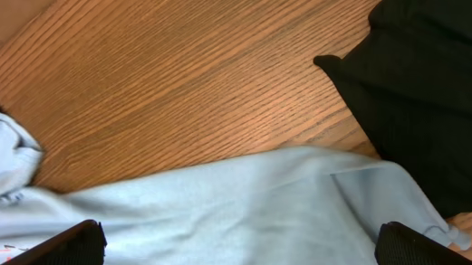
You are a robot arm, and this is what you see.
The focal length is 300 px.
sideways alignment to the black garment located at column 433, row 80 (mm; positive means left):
-138
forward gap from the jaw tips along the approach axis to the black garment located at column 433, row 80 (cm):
13
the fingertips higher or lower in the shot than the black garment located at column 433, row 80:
lower
